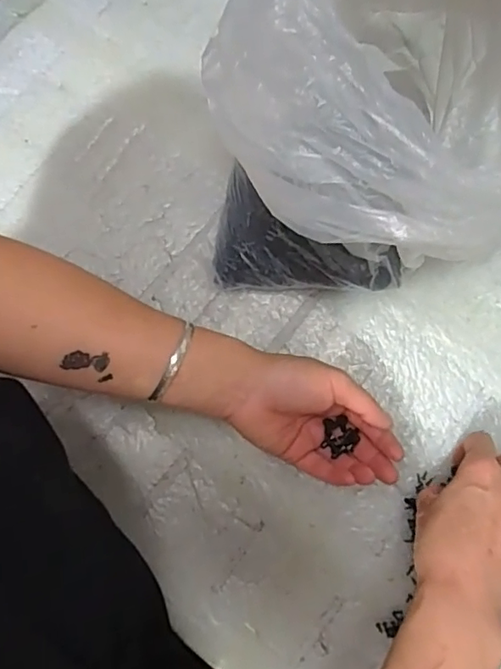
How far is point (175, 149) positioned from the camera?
1.570 feet

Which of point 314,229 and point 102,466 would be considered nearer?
point 314,229

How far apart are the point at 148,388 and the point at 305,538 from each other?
175 millimetres

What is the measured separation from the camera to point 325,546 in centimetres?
42.4

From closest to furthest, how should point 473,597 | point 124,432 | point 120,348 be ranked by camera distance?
1. point 473,597
2. point 120,348
3. point 124,432

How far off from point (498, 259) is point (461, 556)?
24.0cm

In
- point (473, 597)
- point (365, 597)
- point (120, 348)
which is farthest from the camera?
point (365, 597)

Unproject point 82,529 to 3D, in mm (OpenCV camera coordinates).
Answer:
(-126, 148, 455)

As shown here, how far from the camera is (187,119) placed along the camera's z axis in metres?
0.48

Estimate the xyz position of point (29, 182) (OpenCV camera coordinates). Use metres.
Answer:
(-0.191, -0.135, 0.492)

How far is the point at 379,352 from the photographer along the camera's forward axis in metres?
0.43

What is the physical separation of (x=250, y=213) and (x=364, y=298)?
4.59 inches

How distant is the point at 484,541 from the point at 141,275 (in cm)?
32.2

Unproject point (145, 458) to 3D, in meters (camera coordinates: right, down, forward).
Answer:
(-0.079, 0.095, 0.450)

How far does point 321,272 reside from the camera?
407 millimetres

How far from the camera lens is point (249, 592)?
428 millimetres

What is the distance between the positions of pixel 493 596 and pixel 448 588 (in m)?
0.03

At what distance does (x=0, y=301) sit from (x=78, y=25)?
12.91 inches

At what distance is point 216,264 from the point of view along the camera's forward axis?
0.44 meters

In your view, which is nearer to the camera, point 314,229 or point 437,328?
point 314,229

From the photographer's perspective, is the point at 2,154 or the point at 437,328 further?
the point at 2,154

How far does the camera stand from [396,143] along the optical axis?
0.760 ft

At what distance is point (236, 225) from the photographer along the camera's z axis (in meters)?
0.42
